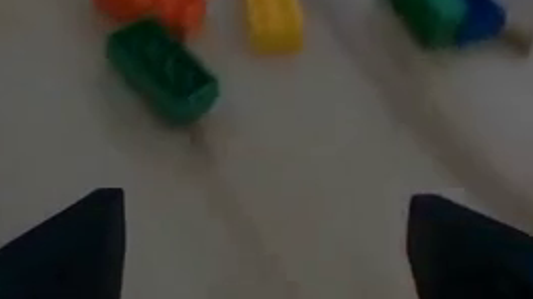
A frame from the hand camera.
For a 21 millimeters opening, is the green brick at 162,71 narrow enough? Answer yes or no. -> No.
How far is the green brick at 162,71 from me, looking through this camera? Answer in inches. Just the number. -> 14.2
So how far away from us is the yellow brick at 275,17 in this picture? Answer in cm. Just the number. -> 39.6
